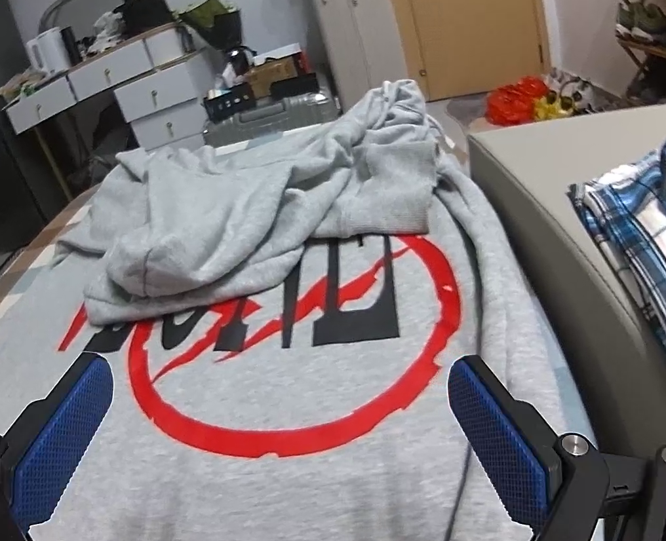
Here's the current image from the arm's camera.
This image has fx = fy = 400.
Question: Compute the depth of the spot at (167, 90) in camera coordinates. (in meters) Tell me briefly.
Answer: I'd say 1.405 m.

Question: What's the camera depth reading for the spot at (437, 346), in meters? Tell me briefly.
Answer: 0.261 m or so.

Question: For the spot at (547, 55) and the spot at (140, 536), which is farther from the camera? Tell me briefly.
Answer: The spot at (547, 55) lies farther out.

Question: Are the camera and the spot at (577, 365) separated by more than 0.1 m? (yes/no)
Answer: Yes.

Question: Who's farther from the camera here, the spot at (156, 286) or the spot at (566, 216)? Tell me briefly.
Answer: The spot at (156, 286) sits farther back.

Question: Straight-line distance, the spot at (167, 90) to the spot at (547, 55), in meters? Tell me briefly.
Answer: Close to 1.918 m.

